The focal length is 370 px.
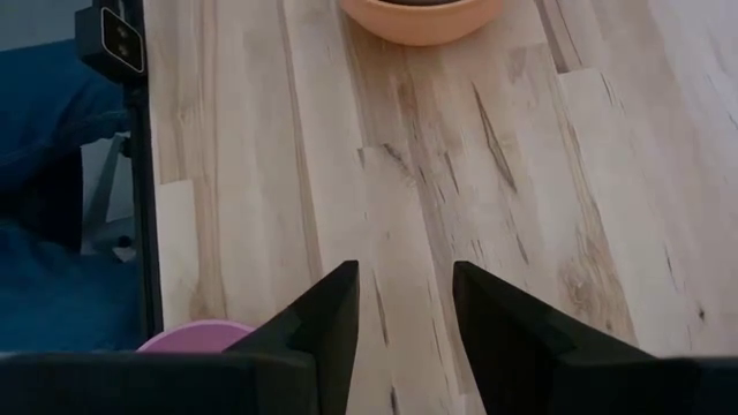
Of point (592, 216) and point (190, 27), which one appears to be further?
point (190, 27)

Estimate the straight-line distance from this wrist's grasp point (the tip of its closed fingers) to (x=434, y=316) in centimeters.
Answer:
19.3

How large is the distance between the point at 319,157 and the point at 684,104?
298 mm

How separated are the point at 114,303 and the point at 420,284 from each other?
0.46 metres

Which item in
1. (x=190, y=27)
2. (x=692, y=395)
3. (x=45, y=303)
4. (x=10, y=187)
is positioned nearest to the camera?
(x=692, y=395)

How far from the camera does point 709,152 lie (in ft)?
0.94

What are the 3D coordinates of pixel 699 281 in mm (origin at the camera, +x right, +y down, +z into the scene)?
(241, 52, 271)

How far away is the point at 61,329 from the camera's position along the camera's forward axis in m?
0.51

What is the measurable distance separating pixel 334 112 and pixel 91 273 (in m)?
0.47

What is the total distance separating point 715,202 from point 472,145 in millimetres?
185

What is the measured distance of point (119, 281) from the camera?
52.9cm

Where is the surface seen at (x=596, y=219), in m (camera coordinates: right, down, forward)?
(0.174, 0.007, 0.287)

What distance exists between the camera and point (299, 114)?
331mm

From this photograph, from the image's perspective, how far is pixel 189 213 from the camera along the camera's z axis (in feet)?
1.06

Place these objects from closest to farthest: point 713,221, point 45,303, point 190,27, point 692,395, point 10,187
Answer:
point 692,395
point 713,221
point 190,27
point 45,303
point 10,187

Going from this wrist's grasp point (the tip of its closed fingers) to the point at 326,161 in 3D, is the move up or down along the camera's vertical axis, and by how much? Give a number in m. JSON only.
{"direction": "up", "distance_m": 0.060}

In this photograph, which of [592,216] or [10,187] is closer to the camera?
[592,216]

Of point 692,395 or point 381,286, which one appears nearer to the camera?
point 692,395

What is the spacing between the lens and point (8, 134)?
1.943 feet

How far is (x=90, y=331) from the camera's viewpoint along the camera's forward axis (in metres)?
0.50

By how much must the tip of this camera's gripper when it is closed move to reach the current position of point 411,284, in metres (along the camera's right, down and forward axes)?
(0.021, 0.039, 0.184)

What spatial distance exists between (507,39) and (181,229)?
1.075 ft

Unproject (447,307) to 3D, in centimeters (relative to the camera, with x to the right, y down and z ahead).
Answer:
(5.9, 7.4, 28.7)

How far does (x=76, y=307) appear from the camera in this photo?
1.685 ft

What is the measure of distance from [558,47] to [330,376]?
1.129 feet

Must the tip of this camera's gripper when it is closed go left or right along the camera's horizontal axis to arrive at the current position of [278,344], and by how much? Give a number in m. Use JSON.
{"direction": "left", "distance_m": 0.025}

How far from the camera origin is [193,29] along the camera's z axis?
359 millimetres
